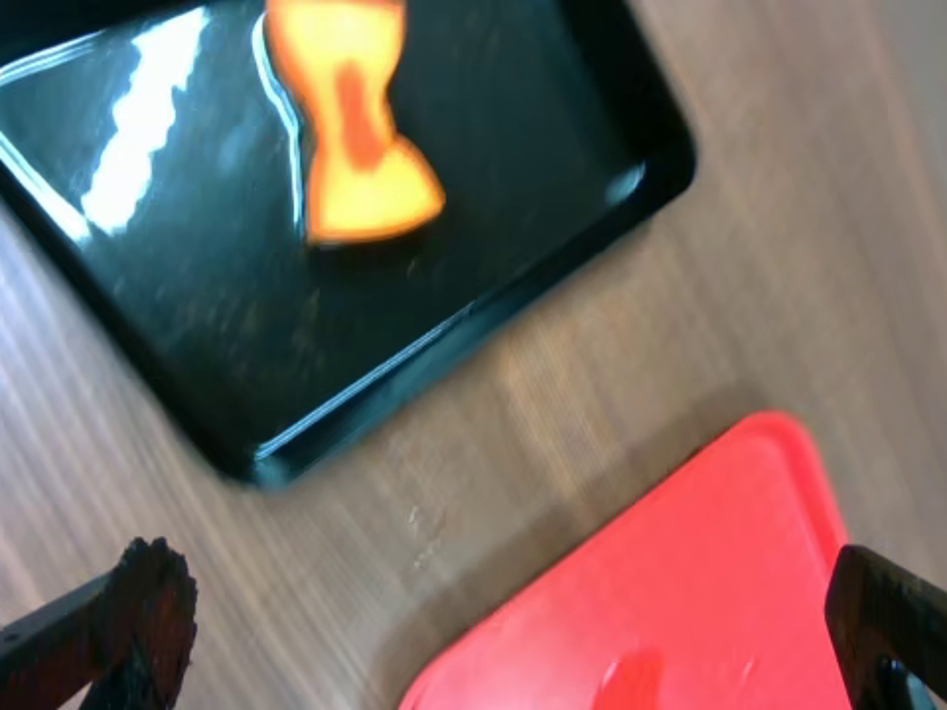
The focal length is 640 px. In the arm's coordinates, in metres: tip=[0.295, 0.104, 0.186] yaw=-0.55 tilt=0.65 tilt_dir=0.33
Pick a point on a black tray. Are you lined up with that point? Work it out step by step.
Black tray: at (283, 336)
Where the gripper would land if it went straight down: (302, 446)
Offset right in the image ~ -0.009 m
Offset up in the image ~ 0.046 m
Image right, in the arm's axes = (cos(yaw), sin(yaw)) = (cos(-0.55), sin(-0.55)) = (0.853, -0.523)
Image up, in the arm's axes = (-sin(yaw), cos(yaw)) = (0.523, 0.853)
Move = offset right * image right + offset up * image up = -0.009 * (0.853, -0.523) + 0.046 * (0.523, 0.853) = (0.016, 0.044) m
New position = tip + move = (0.295, 0.104) + (0.016, 0.044) = (0.311, 0.148) m
Length of the move = sqrt(0.016**2 + 0.044**2) = 0.047 m
Lined up (within 0.02 m)? 0.047 >= 0.02, so no
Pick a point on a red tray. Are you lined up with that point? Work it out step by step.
Red tray: at (669, 622)
Where the gripper would land if it went straight down: (302, 446)
Offset right in the image ~ 0.203 m
Offset up in the image ~ -0.107 m
Image right, in the arm's axes = (cos(yaw), sin(yaw)) = (cos(-0.55), sin(-0.55)) = (0.853, -0.523)
Image up, in the arm's axes = (-sin(yaw), cos(yaw)) = (0.523, 0.853)
Move = offset right * image right + offset up * image up = 0.203 * (0.853, -0.523) + (-0.107) * (0.523, 0.853) = (0.117, -0.197) m
New position = tip + move = (0.295, 0.104) + (0.117, -0.197) = (0.412, -0.093) m
Length of the move = sqrt(0.117**2 + (-0.197)**2) = 0.229 m
Lined up (within 0.02 m)? 0.229 >= 0.02, so no
